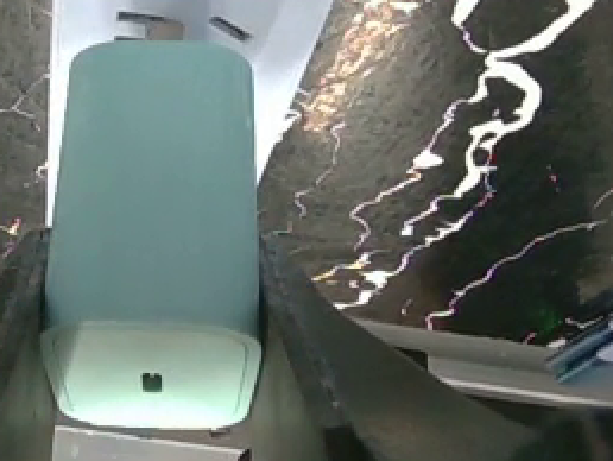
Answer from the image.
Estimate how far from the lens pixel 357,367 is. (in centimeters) 9.2 cm or so.
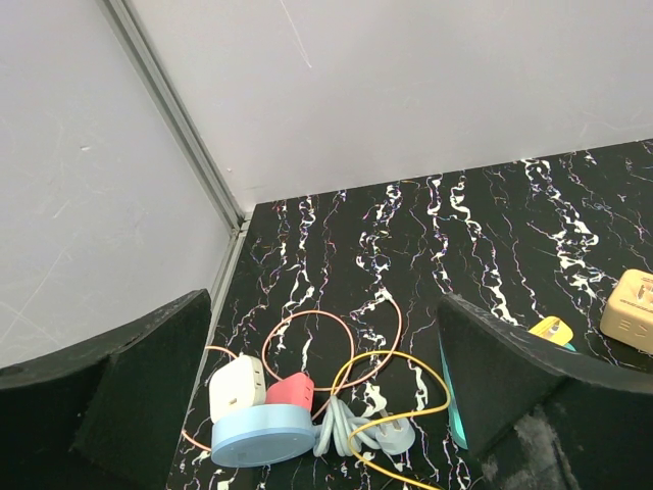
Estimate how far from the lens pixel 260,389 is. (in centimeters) 38.5 cm or so.
